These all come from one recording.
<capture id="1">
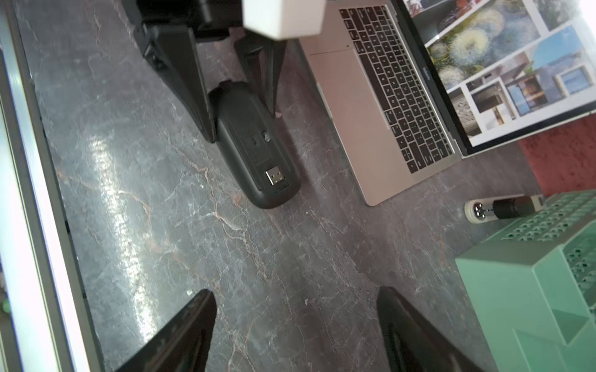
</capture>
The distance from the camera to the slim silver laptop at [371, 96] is 32 centimeters.
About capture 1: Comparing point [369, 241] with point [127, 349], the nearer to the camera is point [127, 349].
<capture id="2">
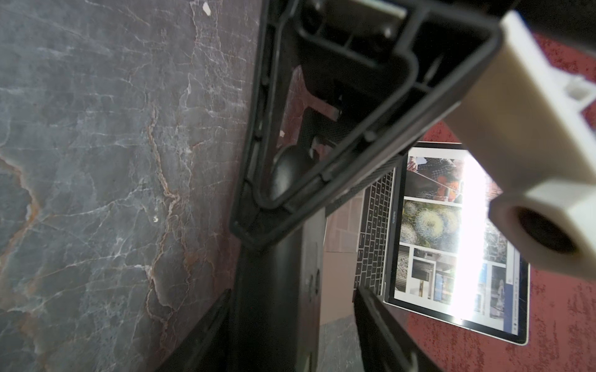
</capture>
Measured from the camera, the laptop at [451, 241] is 38 centimeters away.
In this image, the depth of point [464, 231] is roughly 37 centimeters.
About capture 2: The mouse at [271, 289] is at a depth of 7 centimeters.
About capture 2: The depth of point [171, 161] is 15 centimeters.
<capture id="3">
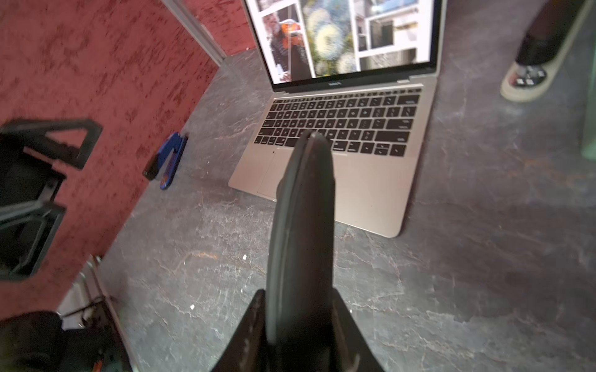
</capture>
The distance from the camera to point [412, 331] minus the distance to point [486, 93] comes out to -5 centimeters.
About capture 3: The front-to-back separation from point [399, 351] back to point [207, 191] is 26 centimeters.
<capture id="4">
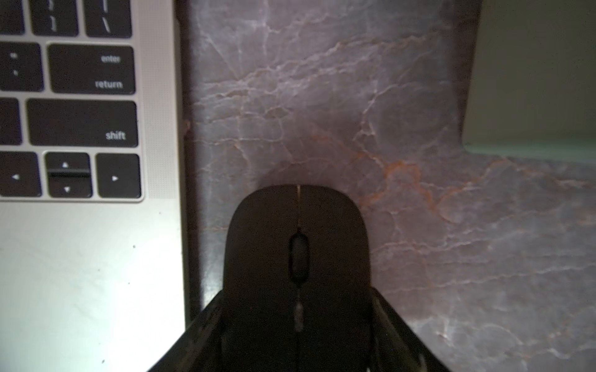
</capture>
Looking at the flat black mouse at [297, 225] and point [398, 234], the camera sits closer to the flat black mouse at [297, 225].
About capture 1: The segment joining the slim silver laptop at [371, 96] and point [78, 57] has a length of 37 centimeters.
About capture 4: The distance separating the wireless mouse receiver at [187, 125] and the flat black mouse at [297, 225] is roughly 6 centimeters.
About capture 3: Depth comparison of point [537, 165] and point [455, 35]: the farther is point [455, 35].
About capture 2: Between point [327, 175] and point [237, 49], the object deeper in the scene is point [237, 49].
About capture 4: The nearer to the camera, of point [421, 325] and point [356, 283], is point [356, 283].
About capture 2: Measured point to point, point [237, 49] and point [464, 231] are 45 centimeters apart.
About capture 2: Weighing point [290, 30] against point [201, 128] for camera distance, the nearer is point [290, 30].
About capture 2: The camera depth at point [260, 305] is 7 centimeters.
